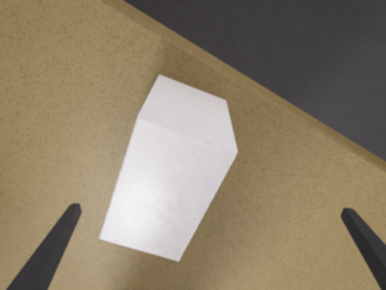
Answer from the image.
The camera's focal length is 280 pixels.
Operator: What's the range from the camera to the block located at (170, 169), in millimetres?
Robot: Looks like 118 mm.
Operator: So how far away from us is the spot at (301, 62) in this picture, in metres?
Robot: Maybe 0.864 m.
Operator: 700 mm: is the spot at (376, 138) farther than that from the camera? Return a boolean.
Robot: True
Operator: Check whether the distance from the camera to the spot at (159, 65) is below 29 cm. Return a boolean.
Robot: True
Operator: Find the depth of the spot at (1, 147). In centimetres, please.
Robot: About 19.0 cm.
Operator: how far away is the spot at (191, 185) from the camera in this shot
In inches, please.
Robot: It's roughly 4.8 in from the lens.
